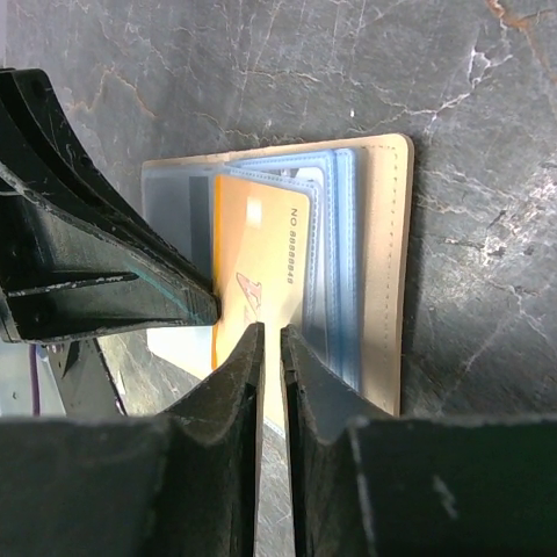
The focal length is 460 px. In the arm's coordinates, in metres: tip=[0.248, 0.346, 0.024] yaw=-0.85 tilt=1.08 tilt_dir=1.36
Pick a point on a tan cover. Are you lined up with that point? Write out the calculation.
Tan cover: pixel (388, 185)
Going straight down, the gripper lands at: (309, 326)
Error right in the picture ≈ 0.038 m
Error up in the picture ≈ 0.045 m
Picture right, in the arm's axes = (cos(yaw), sin(yaw)) = (cos(-0.85), sin(-0.85)) = (0.660, -0.751)
Picture up, in the arm's axes = (-sin(yaw), cos(yaw)) = (0.751, 0.660)
Move = error right * picture right + error up * picture up = 0.038 * (0.660, -0.751) + 0.045 * (0.751, 0.660) = (0.059, 0.001) m
Goal = tip + move = (0.248, 0.346) + (0.059, 0.001) = (0.307, 0.347) m
Distance to move = sqrt(0.059^2 + 0.001^2) = 0.059 m
Lined up (within 0.02 m)? 0.059 >= 0.02, so no
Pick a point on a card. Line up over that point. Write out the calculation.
Card: pixel (261, 221)
Going straight down, the gripper lands at: (309, 326)
Error right in the picture ≈ -0.012 m
Error up in the picture ≈ 0.037 m
Picture right, in the arm's axes = (cos(yaw), sin(yaw)) = (cos(-0.85), sin(-0.85)) = (0.660, -0.751)
Picture up, in the arm's axes = (-sin(yaw), cos(yaw)) = (0.751, 0.660)
Move = error right * picture right + error up * picture up = -0.012 * (0.660, -0.751) + 0.037 * (0.751, 0.660) = (0.020, 0.033) m
Goal = tip + move = (0.248, 0.346) + (0.020, 0.033) = (0.268, 0.379) m
Distance to move = sqrt(0.020^2 + 0.033^2) = 0.039 m
Lined up to begin with (within 0.02 m)? 0.039 >= 0.02, so no
